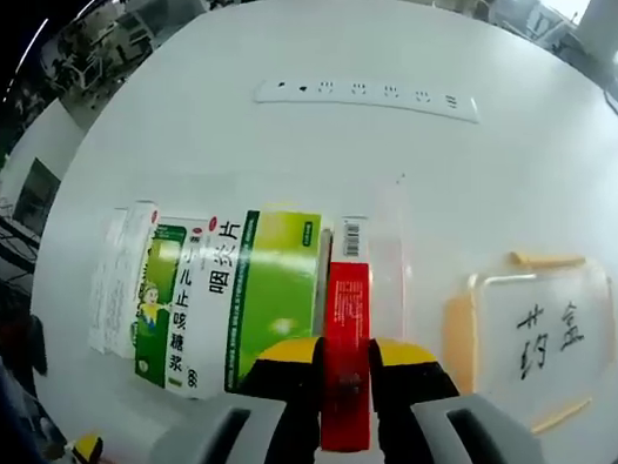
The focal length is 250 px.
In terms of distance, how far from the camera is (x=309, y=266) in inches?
5.31

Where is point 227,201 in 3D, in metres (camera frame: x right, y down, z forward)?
(-0.080, -0.029, 0.230)

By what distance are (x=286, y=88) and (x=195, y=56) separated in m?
0.29

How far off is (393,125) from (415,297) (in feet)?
0.61

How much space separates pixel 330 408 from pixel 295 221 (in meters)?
0.10

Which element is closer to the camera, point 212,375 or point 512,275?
point 212,375

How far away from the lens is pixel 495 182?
0.688ft

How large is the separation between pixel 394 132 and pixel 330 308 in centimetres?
21.1

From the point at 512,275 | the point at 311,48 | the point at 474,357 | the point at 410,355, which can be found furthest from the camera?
the point at 311,48

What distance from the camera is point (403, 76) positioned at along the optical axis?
0.29m

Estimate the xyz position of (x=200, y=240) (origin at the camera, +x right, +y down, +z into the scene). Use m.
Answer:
(-0.071, 0.005, 0.150)

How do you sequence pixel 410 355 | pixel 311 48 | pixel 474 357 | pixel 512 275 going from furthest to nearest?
pixel 311 48
pixel 512 275
pixel 474 357
pixel 410 355

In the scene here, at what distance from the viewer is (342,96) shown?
27.3 centimetres

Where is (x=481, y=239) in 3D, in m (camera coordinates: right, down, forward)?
(0.157, 0.007, 0.189)

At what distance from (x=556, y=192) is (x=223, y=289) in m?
0.38

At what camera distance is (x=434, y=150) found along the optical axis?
0.758 feet

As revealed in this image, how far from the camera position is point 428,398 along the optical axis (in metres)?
0.06

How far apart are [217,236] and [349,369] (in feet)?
0.35

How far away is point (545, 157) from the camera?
21.6 cm

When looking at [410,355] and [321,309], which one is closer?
[410,355]

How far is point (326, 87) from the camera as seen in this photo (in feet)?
0.93

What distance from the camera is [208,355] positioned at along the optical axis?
12.1cm

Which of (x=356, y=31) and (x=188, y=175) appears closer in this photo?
(x=188, y=175)
